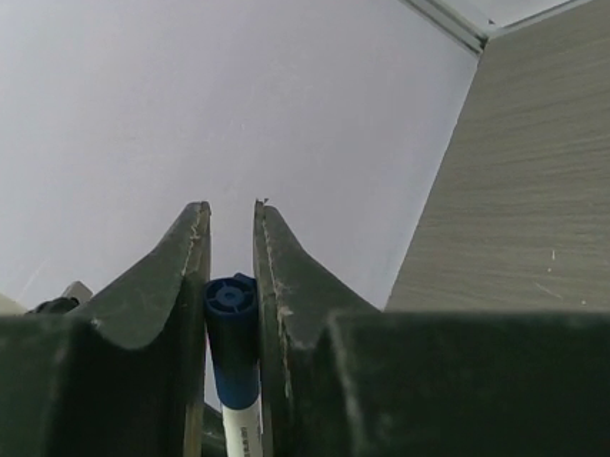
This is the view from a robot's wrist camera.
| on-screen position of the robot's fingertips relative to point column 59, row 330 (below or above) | above |
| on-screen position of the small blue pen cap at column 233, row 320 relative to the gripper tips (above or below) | below |
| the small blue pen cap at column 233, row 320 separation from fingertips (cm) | 4.1 |
